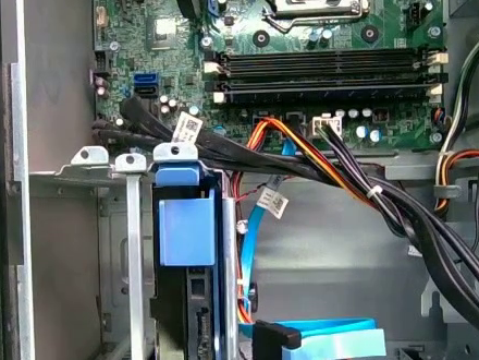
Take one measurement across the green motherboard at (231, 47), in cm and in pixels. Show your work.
Actual span ≈ 24.4 cm
Endpoints: (95, 47), (443, 47)
Span in the image = 443 - 95 = 348 px
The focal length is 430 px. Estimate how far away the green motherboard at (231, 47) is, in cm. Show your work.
Distance from the camera = focal length × actual span / span in the image = 430 × 24.4 / 348 = 30.1 cm
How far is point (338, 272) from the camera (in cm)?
32.2
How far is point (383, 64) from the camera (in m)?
0.291
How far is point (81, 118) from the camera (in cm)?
28.4
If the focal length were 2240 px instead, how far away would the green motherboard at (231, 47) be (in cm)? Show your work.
Distance from the camera = focal length × actual span / span in the image = 2240 × 24.4 / 348 = 157.1 cm
